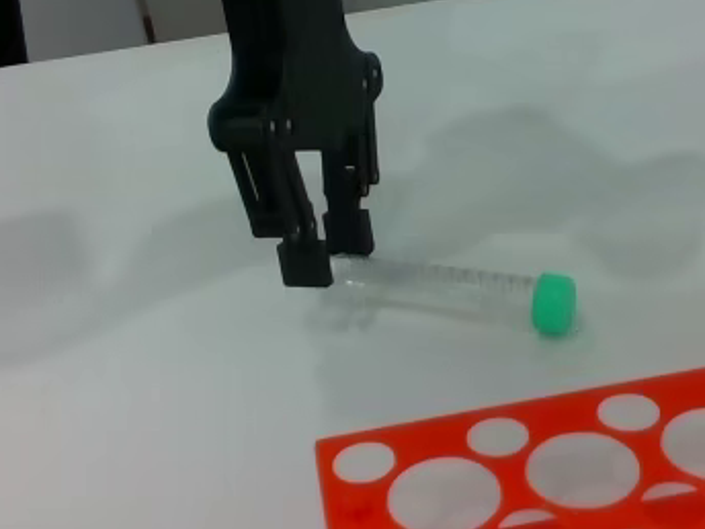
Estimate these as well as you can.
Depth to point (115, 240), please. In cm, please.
55.7
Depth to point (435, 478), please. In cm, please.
40.1
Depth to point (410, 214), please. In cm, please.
55.1
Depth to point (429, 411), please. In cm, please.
43.9
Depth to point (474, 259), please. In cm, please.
51.6
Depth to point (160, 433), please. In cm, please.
44.5
